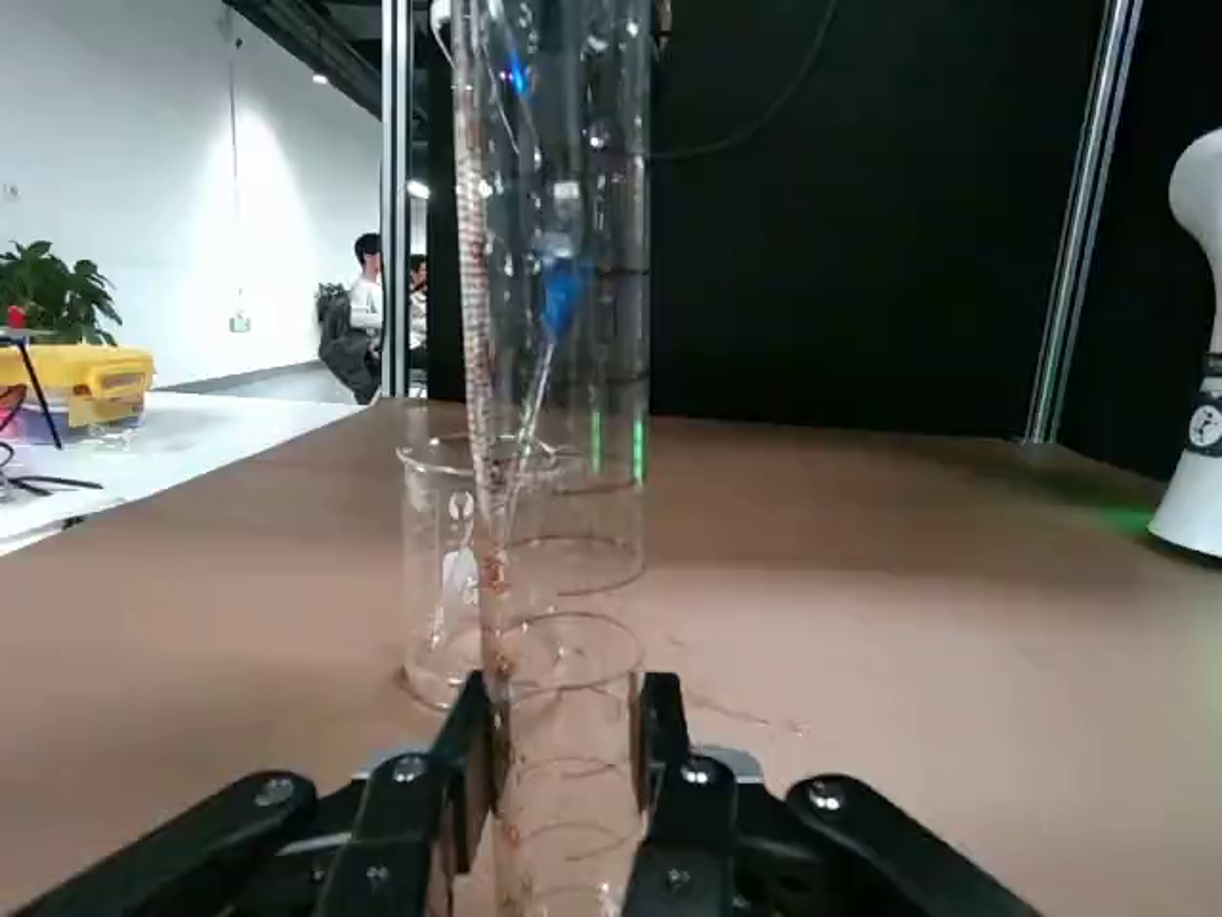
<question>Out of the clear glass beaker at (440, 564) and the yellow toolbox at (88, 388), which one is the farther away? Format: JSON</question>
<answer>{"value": "yellow toolbox"}</answer>
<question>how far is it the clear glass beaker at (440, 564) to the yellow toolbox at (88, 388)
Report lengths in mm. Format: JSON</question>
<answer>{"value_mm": 765}</answer>
